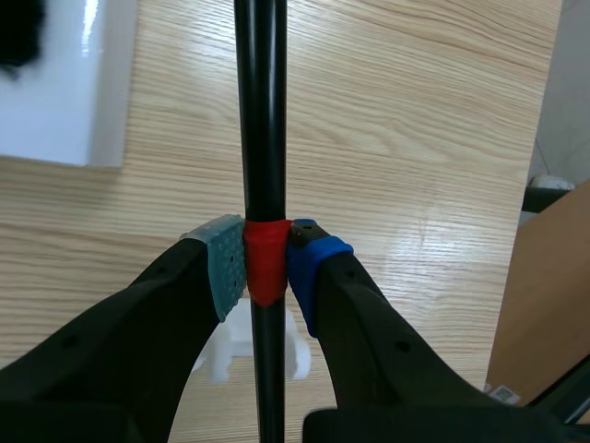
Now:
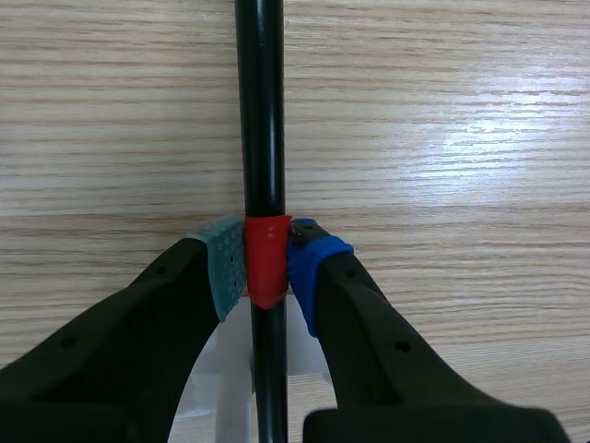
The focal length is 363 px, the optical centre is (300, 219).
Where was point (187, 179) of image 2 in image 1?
[203, 222]
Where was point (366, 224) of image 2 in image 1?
hidden
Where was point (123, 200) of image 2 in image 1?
[168, 230]
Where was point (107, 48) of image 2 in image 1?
[181, 158]
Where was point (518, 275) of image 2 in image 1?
hidden
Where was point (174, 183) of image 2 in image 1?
[196, 223]
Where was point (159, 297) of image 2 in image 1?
on the gripper
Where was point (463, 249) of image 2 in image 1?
hidden
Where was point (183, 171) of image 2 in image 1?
[202, 217]
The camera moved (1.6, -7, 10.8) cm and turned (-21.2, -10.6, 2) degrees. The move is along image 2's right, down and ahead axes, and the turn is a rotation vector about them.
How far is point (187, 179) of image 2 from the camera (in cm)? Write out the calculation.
Match in image 1: (203, 222)
Lens distortion: small
Corrected for the turn = (203, 222) rotated by (21.2, 10.6, -2) degrees = (267, 86)
Shift in y = 86 - 179 = -93 px
Pixels from centre = 86 - 219 = -133 px
Depth = (focal length * move down - pixels from centre * move ahead) / shift = (363 * (-7) - (-133) * 10.8) / (-93) = (-2541 - (-1436.4)) / (-93) = -1104.6 / (-93) = 11.9 cm
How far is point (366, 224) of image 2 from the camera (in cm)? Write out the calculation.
Match in image 1: hidden, so can't triangulate
Depth ~ 13.9 cm
